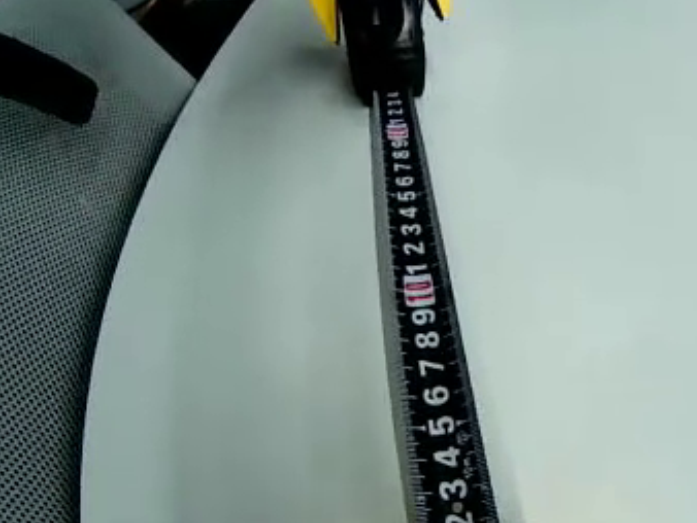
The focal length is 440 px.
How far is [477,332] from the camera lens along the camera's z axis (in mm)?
151

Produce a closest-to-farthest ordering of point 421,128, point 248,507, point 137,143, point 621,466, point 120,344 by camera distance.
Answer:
point 621,466 < point 248,507 < point 120,344 < point 421,128 < point 137,143

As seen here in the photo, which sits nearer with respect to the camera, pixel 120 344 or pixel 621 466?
pixel 621 466

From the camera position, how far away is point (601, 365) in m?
0.131

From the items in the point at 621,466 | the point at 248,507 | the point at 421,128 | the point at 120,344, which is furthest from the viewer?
the point at 421,128

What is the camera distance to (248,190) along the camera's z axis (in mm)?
237

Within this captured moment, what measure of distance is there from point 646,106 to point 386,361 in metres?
0.218

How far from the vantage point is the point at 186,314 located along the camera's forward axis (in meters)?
0.197

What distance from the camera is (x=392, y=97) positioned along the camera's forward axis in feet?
0.773

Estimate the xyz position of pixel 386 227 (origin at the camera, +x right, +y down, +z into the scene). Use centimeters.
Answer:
(1.5, -1.4, 17.9)

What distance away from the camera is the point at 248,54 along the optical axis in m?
0.369

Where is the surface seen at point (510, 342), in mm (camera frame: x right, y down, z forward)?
(57, 28, 145)

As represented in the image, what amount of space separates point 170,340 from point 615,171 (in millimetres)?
226

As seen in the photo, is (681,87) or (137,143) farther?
(137,143)

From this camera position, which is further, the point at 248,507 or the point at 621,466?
the point at 248,507

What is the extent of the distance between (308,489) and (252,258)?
0.108m

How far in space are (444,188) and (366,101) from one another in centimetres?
9.1

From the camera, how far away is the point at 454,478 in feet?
0.369

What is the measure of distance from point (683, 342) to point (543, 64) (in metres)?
0.208

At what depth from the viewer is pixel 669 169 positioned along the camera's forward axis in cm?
17.6

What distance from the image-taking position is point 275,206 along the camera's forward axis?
0.725 ft

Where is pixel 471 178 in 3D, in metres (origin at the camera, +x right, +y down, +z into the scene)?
(0.056, -0.040, 0.199)

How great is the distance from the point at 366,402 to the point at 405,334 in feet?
0.092
